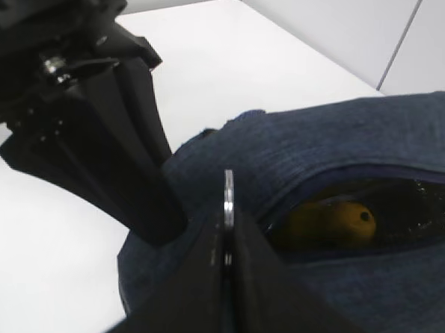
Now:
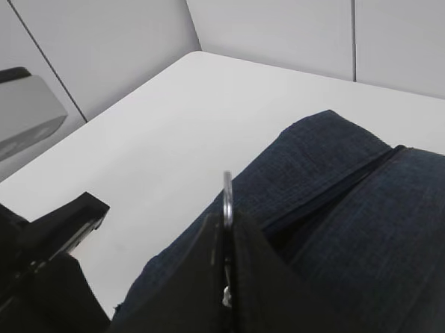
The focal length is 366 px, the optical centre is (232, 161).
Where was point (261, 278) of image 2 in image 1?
on the gripper
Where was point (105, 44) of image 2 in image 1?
out of view
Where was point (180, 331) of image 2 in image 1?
on the gripper
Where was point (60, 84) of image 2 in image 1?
out of view
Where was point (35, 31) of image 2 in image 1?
out of view
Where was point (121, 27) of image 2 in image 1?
out of view
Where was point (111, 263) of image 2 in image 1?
hidden
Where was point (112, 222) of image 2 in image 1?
hidden
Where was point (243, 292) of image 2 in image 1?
on the gripper
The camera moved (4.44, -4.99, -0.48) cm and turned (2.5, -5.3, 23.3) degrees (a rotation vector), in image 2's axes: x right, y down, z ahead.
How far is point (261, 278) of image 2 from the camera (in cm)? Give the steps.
In image 1: it moves with the camera, so can't triangulate
Depth by eye ≈ 8.0 cm
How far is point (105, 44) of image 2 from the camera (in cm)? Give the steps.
In image 1: out of view, so can't triangulate
Depth by eye ≈ 77.2 cm
